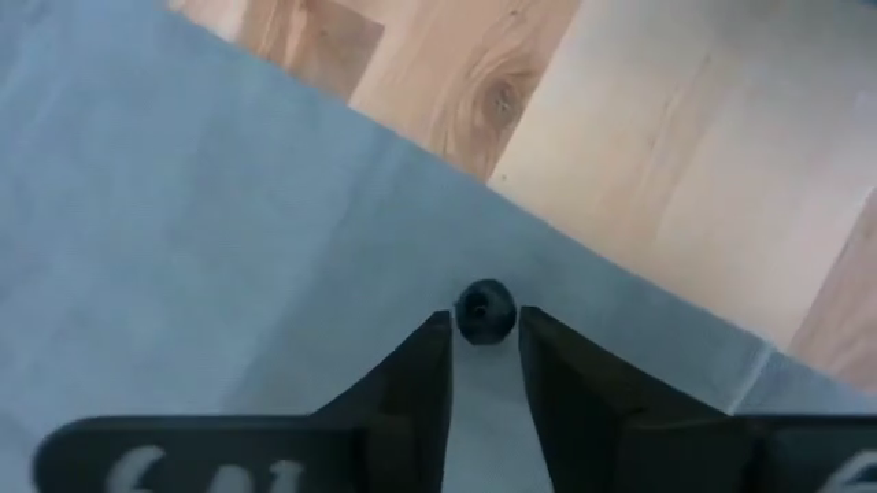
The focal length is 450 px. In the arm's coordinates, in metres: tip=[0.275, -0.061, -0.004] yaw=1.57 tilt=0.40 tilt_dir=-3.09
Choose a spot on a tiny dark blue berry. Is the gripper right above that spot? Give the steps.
Tiny dark blue berry: at (481, 308)
Where the gripper would land: (483, 327)
Error right in the image: about -0.001 m
Error up in the image: about 0.004 m
Image right, in the arm's axes = (cos(yaw), sin(yaw)) = (cos(1.57), sin(1.57)) = (0.001, 1.000)
Image up, in the arm's axes = (-sin(yaw), cos(yaw)) = (-1.000, 0.001)
Move = error right * image right + error up * image up = -0.001 * (0.001, 1.000) + 0.004 * (-1.000, 0.001) = (-0.004, -0.001) m
Goal = tip + move = (0.275, -0.061) + (-0.004, -0.001) = (0.271, -0.062) m
Distance to move = sqrt((-0.004)^2 + (-0.001)^2) = 0.004 m
Lined up (within 0.02 m)? 0.004 < 0.02, so yes
